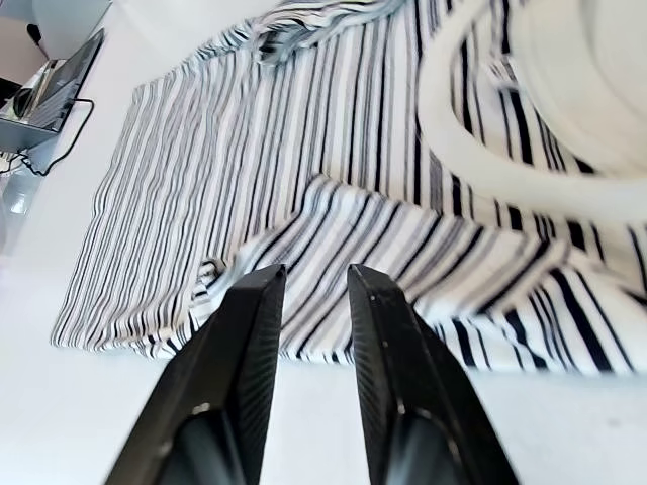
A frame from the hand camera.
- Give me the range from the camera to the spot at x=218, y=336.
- 6.2 cm from the camera.
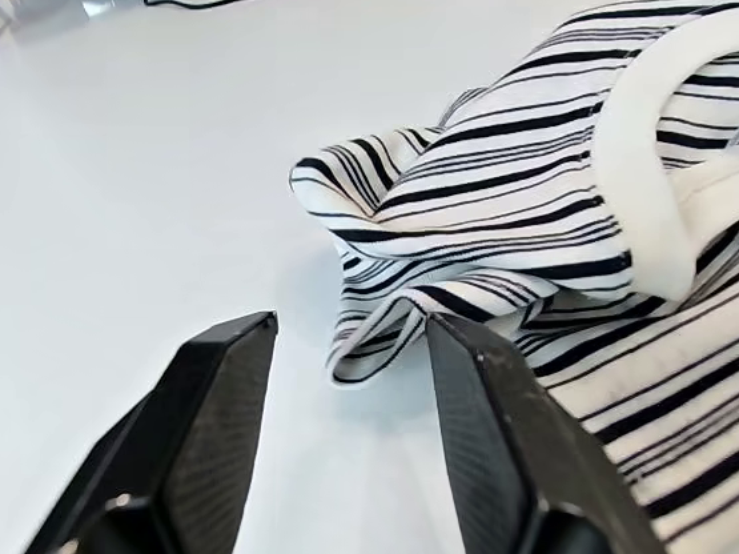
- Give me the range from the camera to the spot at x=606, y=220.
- 11.6 cm from the camera.
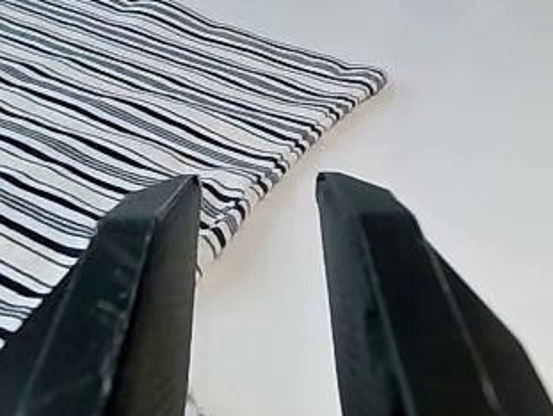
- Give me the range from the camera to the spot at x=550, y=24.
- 41.2 cm from the camera.
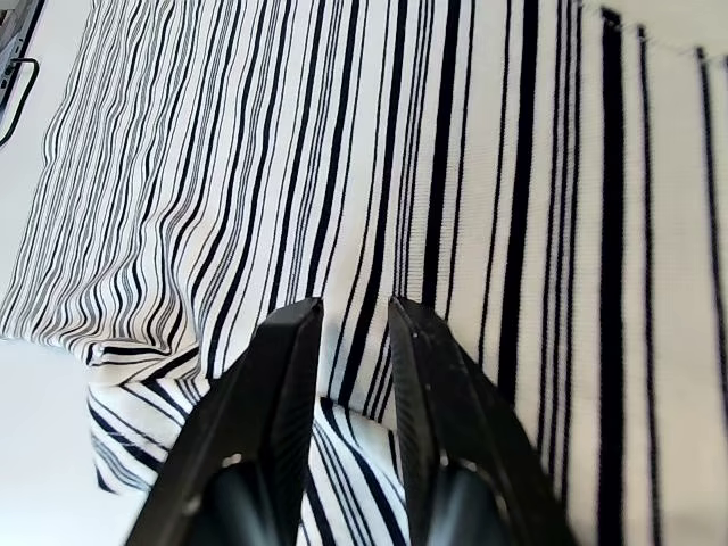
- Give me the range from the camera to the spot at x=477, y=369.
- 6.6 cm from the camera.
